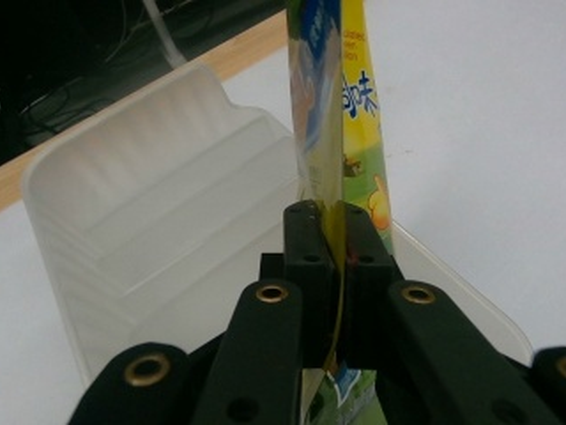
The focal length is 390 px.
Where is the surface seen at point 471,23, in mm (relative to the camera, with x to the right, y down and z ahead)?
(171, -171, 344)

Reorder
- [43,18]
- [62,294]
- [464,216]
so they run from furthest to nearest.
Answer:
[43,18]
[464,216]
[62,294]

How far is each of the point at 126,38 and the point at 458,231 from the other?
1840 mm

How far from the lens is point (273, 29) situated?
435mm

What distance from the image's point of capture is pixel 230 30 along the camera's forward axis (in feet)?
5.354

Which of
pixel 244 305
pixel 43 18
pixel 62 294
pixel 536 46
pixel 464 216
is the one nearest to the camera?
pixel 244 305

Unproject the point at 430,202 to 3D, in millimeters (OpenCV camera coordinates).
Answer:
(97, -6, 251)

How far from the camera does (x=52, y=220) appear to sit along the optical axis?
200mm

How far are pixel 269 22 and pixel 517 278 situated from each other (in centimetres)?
38.0

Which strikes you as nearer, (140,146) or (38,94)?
(140,146)

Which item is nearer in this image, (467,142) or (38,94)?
(467,142)

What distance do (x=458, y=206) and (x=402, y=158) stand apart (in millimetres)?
54

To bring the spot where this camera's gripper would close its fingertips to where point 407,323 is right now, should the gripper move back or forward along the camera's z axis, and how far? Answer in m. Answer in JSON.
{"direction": "back", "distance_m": 0.049}

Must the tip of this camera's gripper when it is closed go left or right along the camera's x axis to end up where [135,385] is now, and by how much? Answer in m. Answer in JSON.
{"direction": "left", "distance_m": 0.031}

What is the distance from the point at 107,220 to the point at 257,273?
0.339 ft

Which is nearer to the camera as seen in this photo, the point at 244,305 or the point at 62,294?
the point at 244,305

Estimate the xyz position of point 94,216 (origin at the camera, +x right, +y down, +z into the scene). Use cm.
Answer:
(-11.8, 0.3, 24.1)

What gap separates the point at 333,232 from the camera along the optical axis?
8.9 cm

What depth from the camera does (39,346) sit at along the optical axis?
0.824ft

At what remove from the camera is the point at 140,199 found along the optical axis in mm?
259

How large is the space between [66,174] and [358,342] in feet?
0.675

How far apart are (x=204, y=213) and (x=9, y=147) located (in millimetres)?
1523

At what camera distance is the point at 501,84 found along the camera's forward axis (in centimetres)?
29.7

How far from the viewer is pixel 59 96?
65.46 inches

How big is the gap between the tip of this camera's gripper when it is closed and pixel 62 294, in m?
0.113

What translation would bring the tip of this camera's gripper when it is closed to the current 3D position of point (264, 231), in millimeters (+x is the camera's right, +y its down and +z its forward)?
(-23, 5, 148)

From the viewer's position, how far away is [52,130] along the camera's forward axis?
5.024 ft
